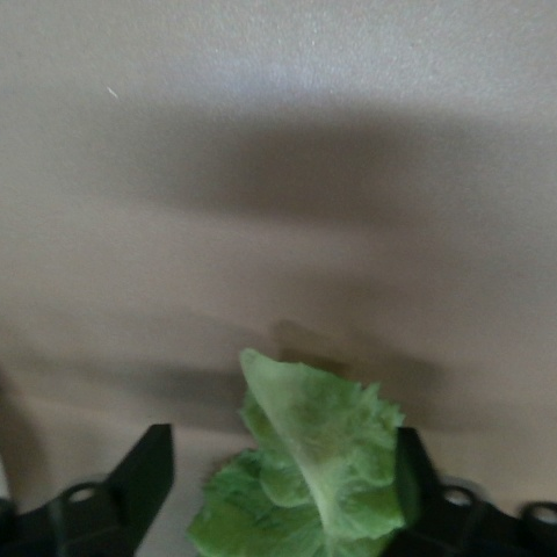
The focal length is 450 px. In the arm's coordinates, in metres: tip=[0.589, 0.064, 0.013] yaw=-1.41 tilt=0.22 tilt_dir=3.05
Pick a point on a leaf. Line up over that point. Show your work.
Leaf: at (309, 464)
Spot straight below the gripper: (287, 443)
Gap right in the image ≈ 0.008 m
Gap up in the image ≈ -0.006 m
Image right, in the arm's axes = (cos(yaw), sin(yaw)) = (cos(-1.41), sin(-1.41)) = (0.160, -0.987)
Image up, in the arm's axes = (-sin(yaw), cos(yaw)) = (0.987, 0.160)
Move = gap right × image right + gap up × image up = 0.008 × (0.160, -0.987) + (-0.006) × (0.987, 0.160) = (-0.005, -0.009) m
New position = tip + move = (0.589, 0.064) + (-0.005, -0.009) = (0.584, 0.055) m
Distance to move = √((-0.005)² + (-0.009)²) = 0.010 m
Lined up before moving (within 0.02 m)? 0.010 < 0.02, so yes
